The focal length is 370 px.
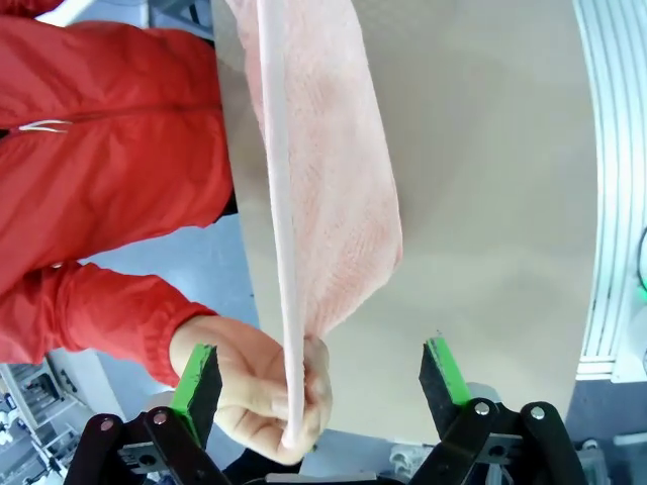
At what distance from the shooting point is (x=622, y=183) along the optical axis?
1.623 ft

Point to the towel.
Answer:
(334, 171)

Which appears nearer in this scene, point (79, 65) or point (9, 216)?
point (9, 216)

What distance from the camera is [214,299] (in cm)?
201.6

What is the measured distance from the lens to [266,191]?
630 millimetres

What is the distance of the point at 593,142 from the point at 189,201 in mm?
644

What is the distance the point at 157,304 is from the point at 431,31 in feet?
1.620

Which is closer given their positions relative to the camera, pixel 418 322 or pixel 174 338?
pixel 174 338

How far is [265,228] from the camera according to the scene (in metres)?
0.654

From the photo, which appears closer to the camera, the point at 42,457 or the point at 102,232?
the point at 102,232

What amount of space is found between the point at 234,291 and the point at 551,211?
1.713 meters

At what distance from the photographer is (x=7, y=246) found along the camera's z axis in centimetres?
32.5

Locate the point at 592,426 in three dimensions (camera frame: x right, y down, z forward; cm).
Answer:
(148.2, 98.2, 144.7)

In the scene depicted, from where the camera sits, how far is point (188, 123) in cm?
55.8

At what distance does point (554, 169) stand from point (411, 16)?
0.298m

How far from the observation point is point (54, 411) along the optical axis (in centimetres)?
356.8

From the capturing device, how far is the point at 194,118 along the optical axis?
569 mm

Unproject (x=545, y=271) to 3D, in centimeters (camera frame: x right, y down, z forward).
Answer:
(33.1, 3.5, 47.7)
